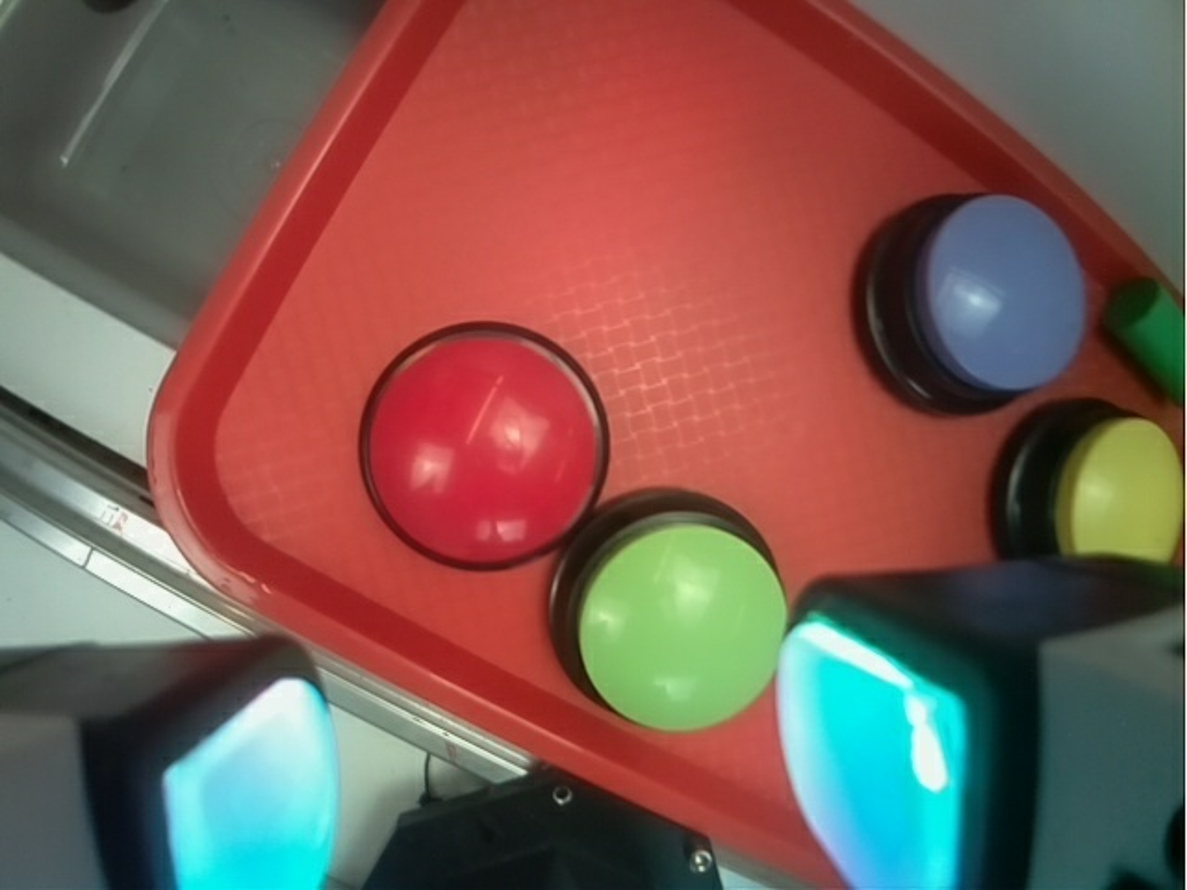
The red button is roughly 7.7 cm across.
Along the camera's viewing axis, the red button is 18.7 cm out.
